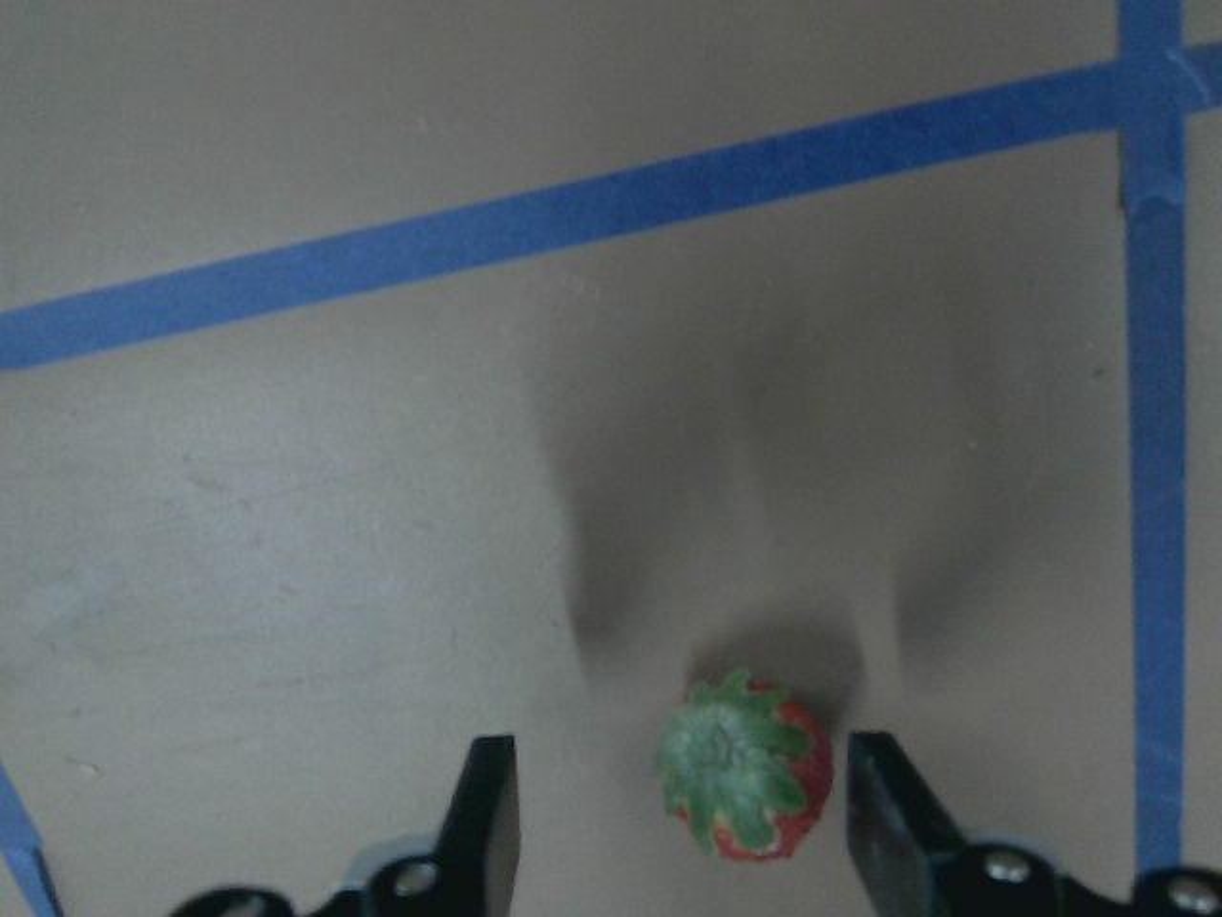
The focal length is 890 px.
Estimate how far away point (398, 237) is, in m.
0.147
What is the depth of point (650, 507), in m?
0.163
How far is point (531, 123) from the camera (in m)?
0.141
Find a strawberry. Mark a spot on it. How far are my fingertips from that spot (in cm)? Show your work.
Where the fingertips would meet: pixel (681, 780), depth ≈ 16.0 cm
Strawberry: pixel (745, 755), depth ≈ 15.5 cm
Forward = object depth − fingertip depth = 15.5 − 16.0 = -0.5 cm
Right of the fingertips ≈ 1.1 cm
Down from the fingertips ≈ -0.6 cm
Distance = √(forward² + right² + down²) = √((-0.5)² + 1.1² + (-0.6)²) = 1.3 cm
